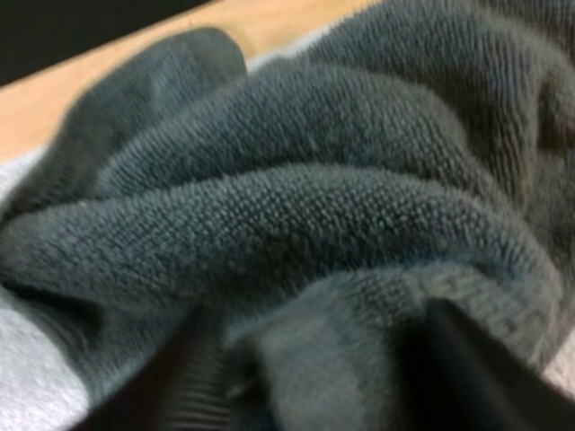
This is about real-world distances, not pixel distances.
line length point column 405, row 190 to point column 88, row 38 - 0.183 metres.
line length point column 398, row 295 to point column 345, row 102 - 0.052 metres.
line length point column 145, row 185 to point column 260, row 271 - 0.042 metres.
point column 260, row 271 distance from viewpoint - 0.131 metres.
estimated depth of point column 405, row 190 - 0.124 metres.
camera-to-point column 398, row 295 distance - 0.116 metres.
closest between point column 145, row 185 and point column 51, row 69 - Point column 145, row 185.
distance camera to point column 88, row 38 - 0.244 metres.
